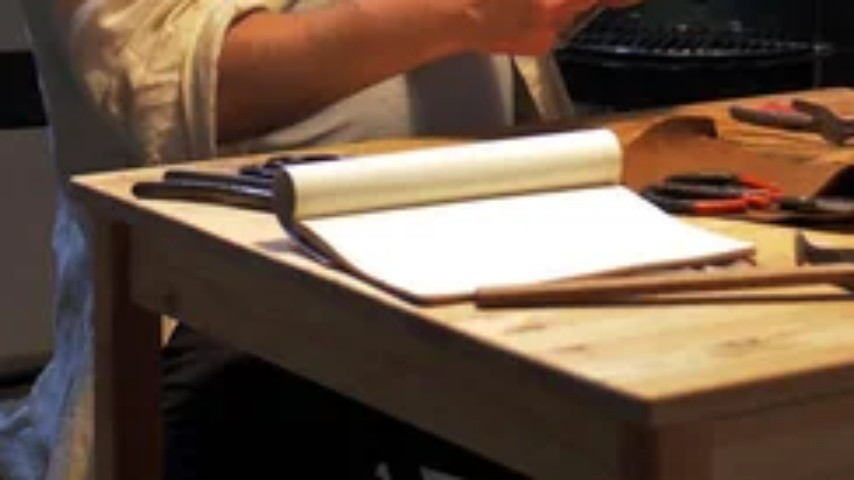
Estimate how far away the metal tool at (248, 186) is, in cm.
212.1
